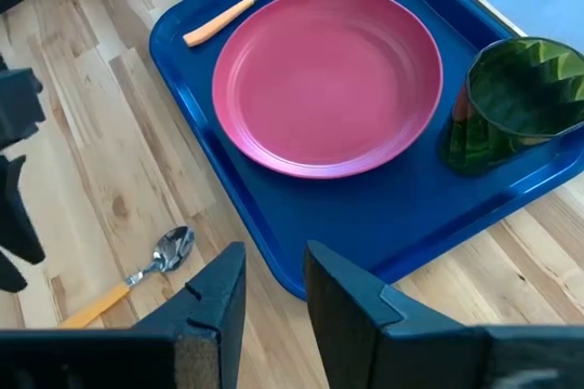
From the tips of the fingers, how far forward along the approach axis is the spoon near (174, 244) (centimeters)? Looking down the gripper's axis, the fingertips are behind the spoon near (174, 244) by 25.6 cm.
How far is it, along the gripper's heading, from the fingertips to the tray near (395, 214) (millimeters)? The forward offset of the tray near (395, 214) from the gripper's fingertips along the tool axis is 241 mm.
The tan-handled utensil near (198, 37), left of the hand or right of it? The tan-handled utensil near (198, 37) lies to the gripper's left.
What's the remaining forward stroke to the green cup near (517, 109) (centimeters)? The fingertips would draw even with the green cup near (517, 109) after a forward move of 23.9 cm.
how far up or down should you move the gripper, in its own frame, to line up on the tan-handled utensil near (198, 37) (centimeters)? The TCP, moving up or down in the gripper's frame to center on the tan-handled utensil near (198, 37), needs to go 9.1 cm up.
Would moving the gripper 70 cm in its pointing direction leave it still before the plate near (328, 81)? no
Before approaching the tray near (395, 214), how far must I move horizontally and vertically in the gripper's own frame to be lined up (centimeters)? The sideways and vertical offset from the gripper's axis to the tray near (395, 214) is 14.6 cm to the right and 9.2 cm down.
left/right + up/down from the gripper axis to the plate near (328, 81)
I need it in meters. In the tool frame, pointing the fingers straight at the plate near (328, 81) calls for a shift of 0.088 m to the right and 0.037 m up.
